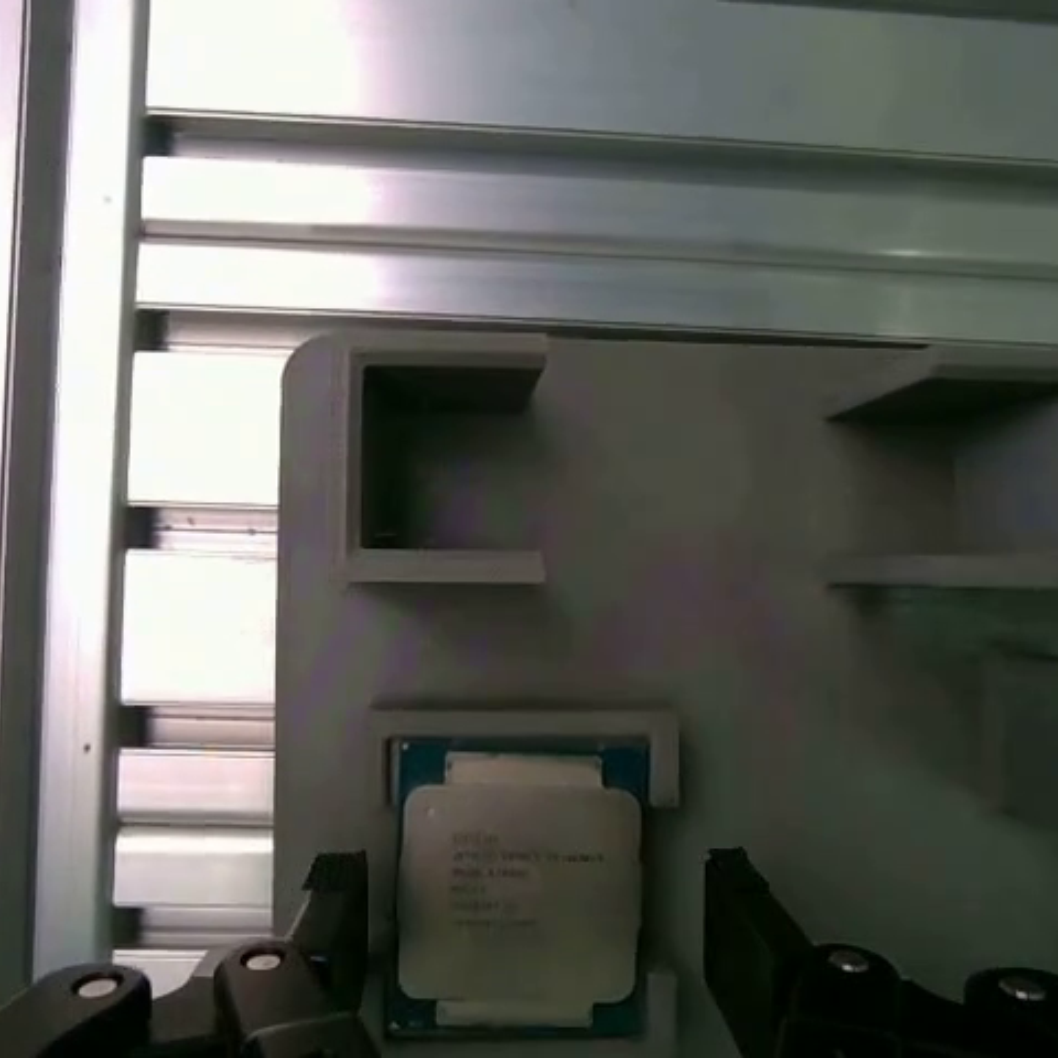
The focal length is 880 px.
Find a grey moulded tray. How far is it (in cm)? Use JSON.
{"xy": [984, 457], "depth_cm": 16.6}
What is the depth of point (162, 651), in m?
0.18
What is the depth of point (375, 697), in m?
0.17
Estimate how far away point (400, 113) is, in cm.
17.9
